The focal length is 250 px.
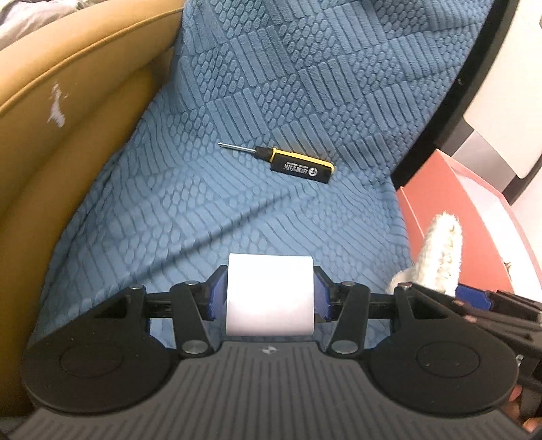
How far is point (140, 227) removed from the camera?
0.22m

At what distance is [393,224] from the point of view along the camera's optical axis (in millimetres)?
349

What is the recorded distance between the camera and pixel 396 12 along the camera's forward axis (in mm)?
207

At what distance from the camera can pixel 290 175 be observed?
1.142ft

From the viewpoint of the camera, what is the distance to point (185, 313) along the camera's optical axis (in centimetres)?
7.6

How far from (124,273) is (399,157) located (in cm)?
40.4

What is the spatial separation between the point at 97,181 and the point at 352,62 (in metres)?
0.32

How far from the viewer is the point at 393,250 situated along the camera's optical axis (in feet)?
1.06

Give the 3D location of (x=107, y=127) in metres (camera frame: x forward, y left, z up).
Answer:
(0.194, 0.154, 0.080)

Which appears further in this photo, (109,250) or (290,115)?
(290,115)

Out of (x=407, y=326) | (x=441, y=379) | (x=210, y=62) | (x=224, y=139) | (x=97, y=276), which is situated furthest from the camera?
(x=224, y=139)

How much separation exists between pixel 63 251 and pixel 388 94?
412 millimetres

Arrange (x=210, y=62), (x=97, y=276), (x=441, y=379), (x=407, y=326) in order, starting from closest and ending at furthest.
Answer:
(x=441, y=379) < (x=407, y=326) < (x=97, y=276) < (x=210, y=62)

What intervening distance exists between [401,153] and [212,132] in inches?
11.38

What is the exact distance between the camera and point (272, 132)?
340mm

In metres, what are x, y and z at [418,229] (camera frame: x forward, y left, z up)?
(0.335, -0.223, -0.026)

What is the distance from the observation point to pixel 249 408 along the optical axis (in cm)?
4.0

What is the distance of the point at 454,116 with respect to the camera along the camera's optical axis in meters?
0.29

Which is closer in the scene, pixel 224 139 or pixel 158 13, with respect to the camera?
pixel 158 13

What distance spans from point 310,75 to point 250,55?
0.08 m

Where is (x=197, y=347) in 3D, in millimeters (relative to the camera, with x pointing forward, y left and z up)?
(60, 20, -37)

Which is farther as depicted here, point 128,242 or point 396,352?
point 128,242

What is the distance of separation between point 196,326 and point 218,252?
0.551 feet
